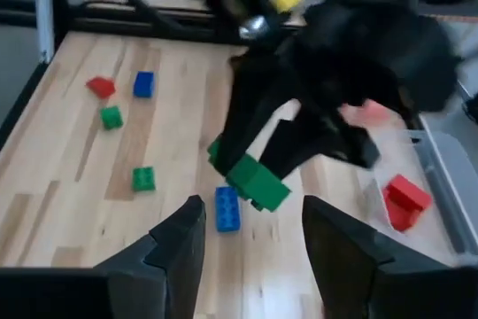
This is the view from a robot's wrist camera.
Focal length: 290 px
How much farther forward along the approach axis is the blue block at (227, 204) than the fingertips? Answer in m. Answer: about 0.276 m
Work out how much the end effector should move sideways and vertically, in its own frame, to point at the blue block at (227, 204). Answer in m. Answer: left: 0.008 m, down: 0.149 m
